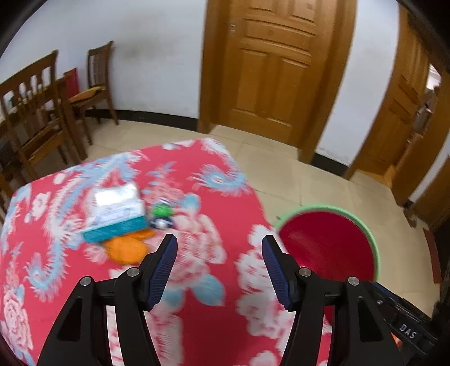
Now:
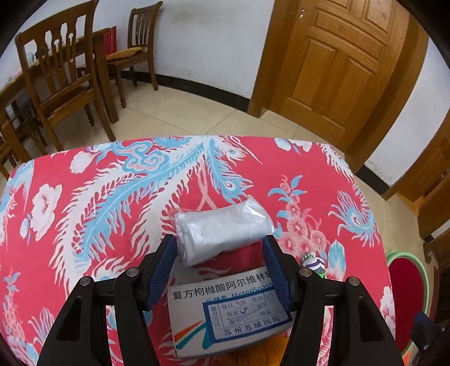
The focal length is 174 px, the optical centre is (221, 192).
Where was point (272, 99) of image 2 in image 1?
[220, 114]
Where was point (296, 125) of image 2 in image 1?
[245, 132]
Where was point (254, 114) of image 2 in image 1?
[203, 131]
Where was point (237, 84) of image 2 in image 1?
[185, 108]
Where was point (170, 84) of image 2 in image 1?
[129, 117]
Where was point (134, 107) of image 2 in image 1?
[100, 143]
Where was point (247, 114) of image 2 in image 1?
[198, 133]
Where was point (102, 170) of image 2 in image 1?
[70, 180]
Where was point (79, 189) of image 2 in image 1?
[59, 191]
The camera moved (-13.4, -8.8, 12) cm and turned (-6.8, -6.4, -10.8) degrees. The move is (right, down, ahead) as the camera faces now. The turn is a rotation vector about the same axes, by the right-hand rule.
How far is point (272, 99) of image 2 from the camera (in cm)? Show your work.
Same point in image 1: (220, 114)
Lens distortion: too large to triangulate
Estimated depth: about 125.6 cm
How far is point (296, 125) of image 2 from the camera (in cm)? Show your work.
Same point in image 1: (245, 132)
Lens distortion: too large to triangulate
Estimated depth: about 128.7 cm
